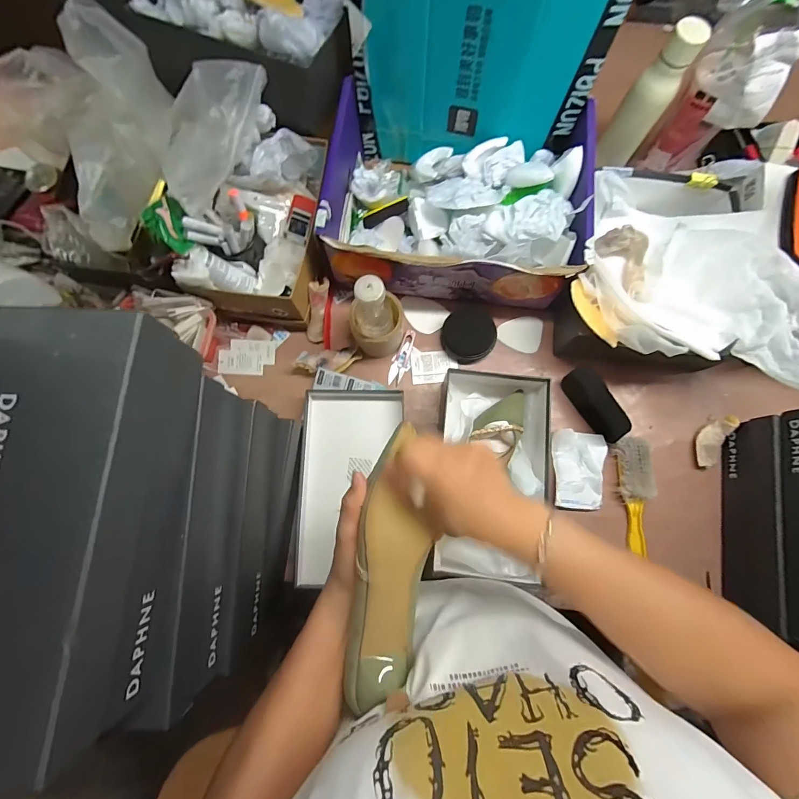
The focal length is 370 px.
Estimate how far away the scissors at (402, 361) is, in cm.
65.4
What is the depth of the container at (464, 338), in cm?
64.8
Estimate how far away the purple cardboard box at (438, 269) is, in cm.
62.3
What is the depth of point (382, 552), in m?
0.300
